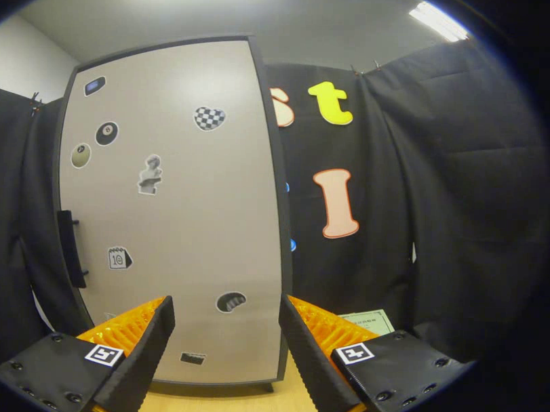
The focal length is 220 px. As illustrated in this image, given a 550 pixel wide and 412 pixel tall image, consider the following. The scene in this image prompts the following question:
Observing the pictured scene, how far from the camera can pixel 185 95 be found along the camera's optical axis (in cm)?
27.8

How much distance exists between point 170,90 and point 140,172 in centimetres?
16.3

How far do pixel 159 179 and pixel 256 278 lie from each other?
0.723 ft

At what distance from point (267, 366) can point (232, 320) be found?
0.557ft

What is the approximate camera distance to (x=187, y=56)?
27.6 centimetres

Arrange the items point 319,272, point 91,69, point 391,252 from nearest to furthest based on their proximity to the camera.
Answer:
point 91,69
point 391,252
point 319,272

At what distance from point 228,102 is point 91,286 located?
424 mm

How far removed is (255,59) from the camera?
30.1cm

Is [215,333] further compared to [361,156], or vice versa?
[361,156]

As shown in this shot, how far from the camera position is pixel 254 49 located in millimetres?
301

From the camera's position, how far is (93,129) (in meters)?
0.244

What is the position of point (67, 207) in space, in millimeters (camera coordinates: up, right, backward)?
(0, -339, -235)

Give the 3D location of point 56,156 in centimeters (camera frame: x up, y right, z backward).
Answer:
(10.9, -37.8, -22.6)

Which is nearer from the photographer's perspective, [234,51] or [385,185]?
[234,51]

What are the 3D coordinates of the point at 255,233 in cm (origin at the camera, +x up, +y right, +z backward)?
(-4.4, -2.7, -30.5)

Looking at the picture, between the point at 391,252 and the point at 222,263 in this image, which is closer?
the point at 222,263

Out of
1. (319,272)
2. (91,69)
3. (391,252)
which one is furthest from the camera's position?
(319,272)

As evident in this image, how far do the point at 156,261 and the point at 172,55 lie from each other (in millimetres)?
413

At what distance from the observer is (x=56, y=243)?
64.1 cm

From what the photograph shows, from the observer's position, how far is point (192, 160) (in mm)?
283

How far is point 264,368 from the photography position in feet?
1.066

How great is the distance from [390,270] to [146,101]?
1.038 metres

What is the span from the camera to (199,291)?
0.291 metres
